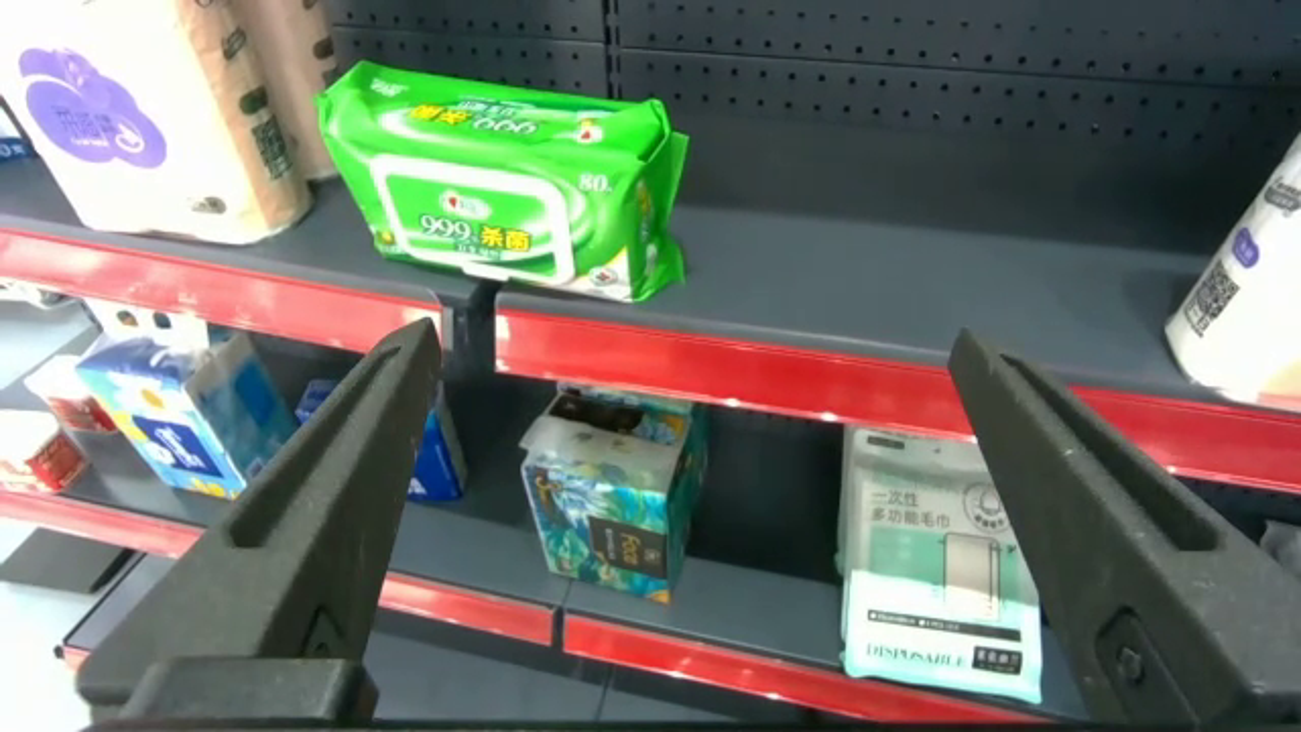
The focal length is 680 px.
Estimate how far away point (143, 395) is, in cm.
73.0
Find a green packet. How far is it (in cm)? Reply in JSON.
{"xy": [513, 181], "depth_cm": 34.5}
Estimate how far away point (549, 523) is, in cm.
63.2
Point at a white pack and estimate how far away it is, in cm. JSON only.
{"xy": [942, 629], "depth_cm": 61.7}
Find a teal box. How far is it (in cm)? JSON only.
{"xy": [196, 407], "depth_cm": 70.6}
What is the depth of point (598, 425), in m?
0.604
